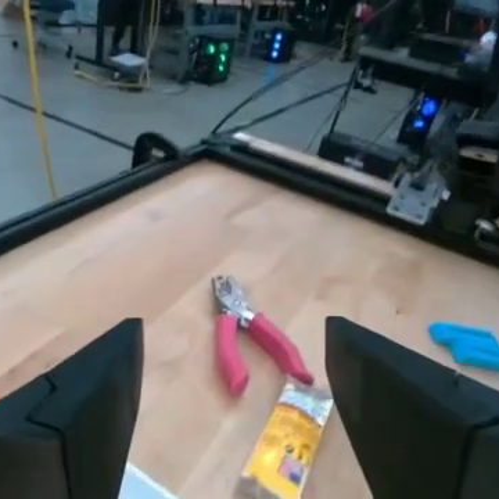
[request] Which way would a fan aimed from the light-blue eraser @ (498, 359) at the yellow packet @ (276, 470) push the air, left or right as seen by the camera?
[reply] Left.
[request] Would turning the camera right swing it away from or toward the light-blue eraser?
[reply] Toward.
